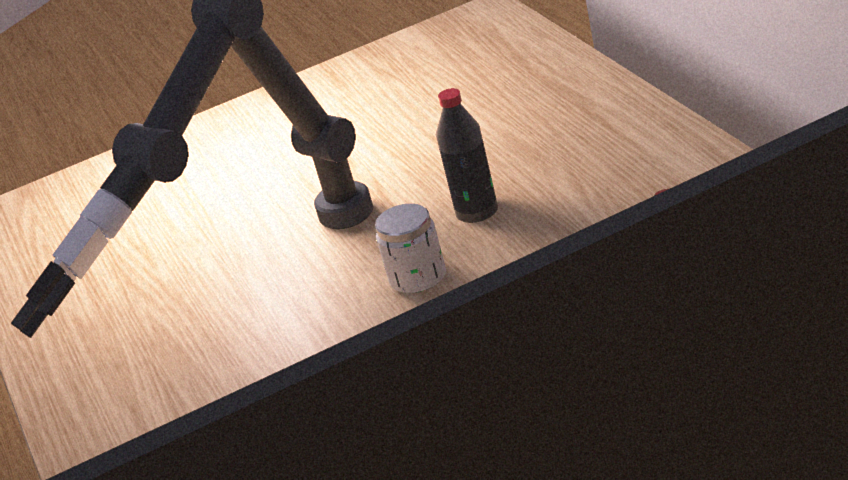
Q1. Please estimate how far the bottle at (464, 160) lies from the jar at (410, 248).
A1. 0.6 feet

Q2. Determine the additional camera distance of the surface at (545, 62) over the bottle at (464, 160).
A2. 1.3 feet

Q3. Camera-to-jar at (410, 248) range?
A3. 6.2 feet

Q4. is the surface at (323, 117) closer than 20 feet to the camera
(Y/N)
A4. Y

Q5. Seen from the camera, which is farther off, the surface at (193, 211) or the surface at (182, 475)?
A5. The surface at (193, 211)

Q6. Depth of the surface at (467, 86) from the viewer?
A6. 7.8 feet

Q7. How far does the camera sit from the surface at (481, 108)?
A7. 7.5 feet

